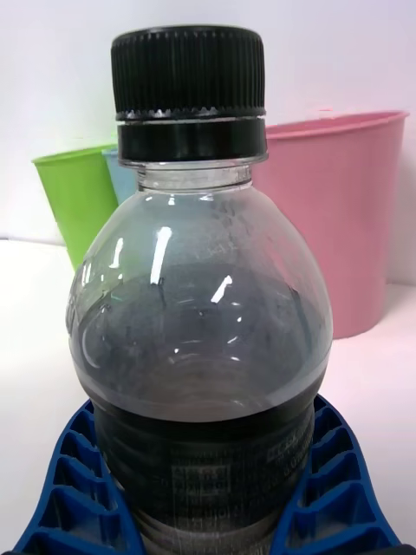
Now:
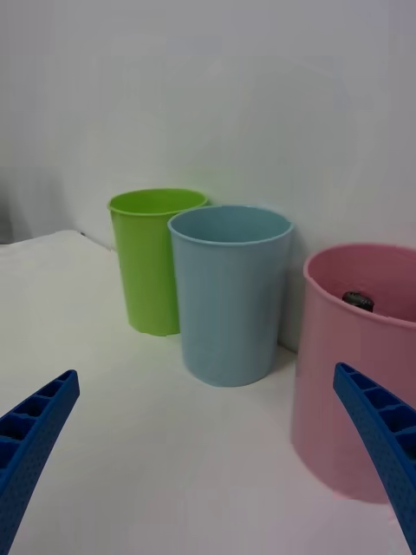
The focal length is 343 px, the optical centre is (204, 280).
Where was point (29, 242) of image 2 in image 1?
out of view
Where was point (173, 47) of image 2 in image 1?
out of view
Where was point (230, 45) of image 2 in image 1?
out of view
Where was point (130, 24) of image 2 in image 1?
out of view
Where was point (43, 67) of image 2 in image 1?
out of view
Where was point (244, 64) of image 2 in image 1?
out of view
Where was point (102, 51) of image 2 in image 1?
out of view
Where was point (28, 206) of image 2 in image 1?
out of view
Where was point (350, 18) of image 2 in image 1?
out of view
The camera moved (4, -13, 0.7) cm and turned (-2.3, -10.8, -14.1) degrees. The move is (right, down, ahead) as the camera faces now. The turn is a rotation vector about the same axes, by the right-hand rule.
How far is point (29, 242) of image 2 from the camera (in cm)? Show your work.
In image 1: out of view, so can't triangulate
Estimated depth ~ 100.8 cm
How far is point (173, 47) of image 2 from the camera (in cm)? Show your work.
In image 1: out of view, so can't triangulate
Estimated depth ~ 53.5 cm
